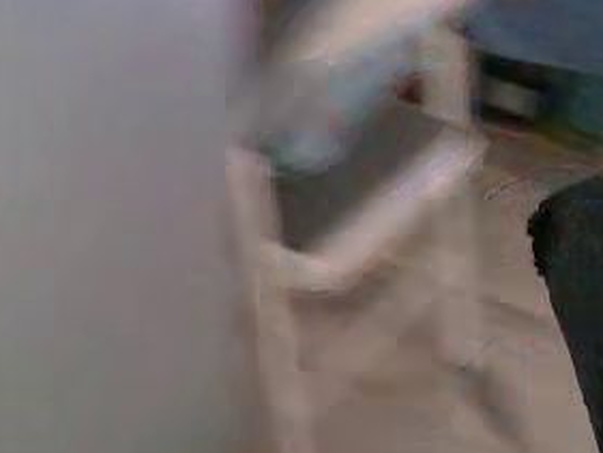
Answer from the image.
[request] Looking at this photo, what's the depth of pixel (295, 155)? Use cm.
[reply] About 91.3 cm
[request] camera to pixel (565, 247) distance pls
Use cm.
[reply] About 10.1 cm
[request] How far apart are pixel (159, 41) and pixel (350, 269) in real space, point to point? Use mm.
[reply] About 466 mm
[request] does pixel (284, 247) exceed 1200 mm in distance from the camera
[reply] No
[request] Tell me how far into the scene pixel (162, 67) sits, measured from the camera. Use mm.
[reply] About 490 mm
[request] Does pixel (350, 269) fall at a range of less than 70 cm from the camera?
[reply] No
